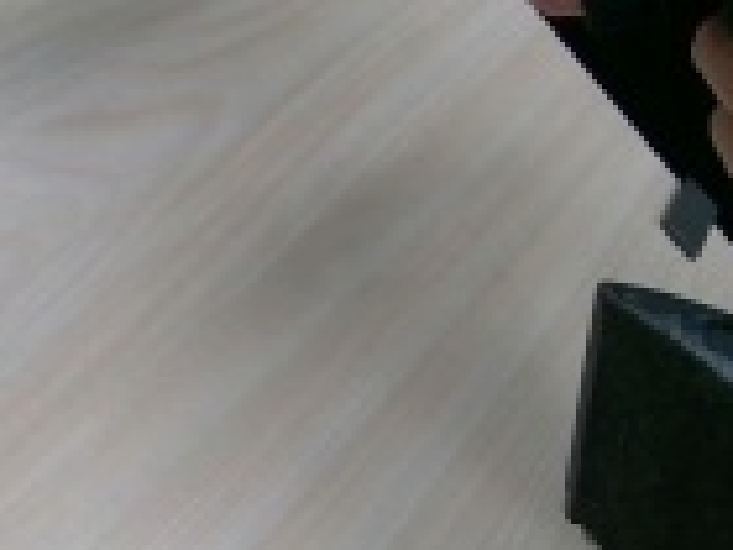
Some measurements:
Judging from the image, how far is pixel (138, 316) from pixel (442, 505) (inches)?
Approx. 4.2 inches
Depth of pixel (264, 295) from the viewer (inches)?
Approx. 13.2 inches
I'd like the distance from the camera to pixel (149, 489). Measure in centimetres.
Approx. 27.6 centimetres
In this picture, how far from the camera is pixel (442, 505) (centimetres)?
Approx. 34.2 centimetres
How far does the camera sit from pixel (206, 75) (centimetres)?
Approx. 36.3 centimetres
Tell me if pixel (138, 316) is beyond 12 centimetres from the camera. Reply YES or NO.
YES
